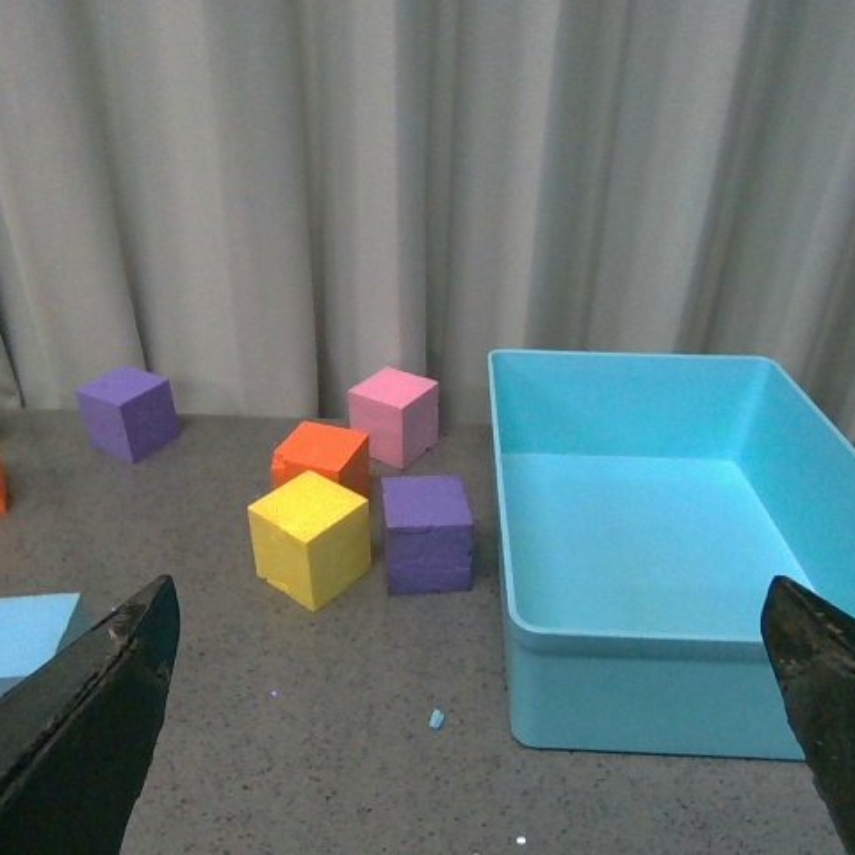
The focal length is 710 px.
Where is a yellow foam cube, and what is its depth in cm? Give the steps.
Pixel: (312, 524)
Endpoints: (279, 488), (345, 587)
Span in pixels = sqrt((345 - 279)^2 + (587 - 488)^2) = 119 px
True span ≈ 8.2 cm
Distance from the camera = focal length * true span / span in pixels = 710 * 8.2 / 119 = 48.9 cm
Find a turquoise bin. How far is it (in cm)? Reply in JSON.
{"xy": [668, 481], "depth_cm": 61.0}
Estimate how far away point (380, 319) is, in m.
0.67
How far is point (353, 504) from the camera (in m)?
0.47
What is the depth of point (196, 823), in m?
0.35
